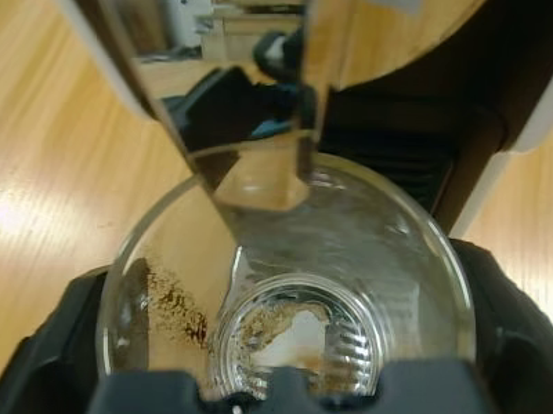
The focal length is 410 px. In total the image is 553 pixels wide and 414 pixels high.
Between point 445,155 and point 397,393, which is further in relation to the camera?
point 445,155

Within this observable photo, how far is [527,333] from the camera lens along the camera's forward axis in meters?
0.072

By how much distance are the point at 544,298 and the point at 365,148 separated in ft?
0.469

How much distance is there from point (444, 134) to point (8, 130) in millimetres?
298

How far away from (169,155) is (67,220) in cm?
7.2

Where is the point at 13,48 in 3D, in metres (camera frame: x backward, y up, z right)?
(-0.335, 0.116, -0.197)

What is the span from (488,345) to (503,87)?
4.8 cm

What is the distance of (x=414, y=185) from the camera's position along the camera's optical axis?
110mm

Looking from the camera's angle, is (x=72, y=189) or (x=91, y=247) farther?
(x=72, y=189)

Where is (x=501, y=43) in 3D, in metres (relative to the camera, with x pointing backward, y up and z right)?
(-0.073, 0.027, 0.037)

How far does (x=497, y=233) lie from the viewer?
203 mm

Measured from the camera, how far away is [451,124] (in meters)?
0.090

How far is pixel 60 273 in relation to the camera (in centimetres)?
23.1

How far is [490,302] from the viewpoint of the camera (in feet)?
0.261

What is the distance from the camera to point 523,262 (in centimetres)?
19.3

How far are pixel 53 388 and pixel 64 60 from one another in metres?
0.303

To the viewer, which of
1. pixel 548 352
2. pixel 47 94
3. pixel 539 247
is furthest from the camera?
pixel 47 94

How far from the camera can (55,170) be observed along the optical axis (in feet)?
0.883

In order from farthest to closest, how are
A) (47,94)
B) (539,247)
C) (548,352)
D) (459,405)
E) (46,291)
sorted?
1. (47,94)
2. (46,291)
3. (539,247)
4. (548,352)
5. (459,405)

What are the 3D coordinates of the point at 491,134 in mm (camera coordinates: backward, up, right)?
(-90, 15, 45)

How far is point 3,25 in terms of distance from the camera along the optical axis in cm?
35.1

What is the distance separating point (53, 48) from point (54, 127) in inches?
2.97

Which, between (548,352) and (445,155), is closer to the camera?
(548,352)
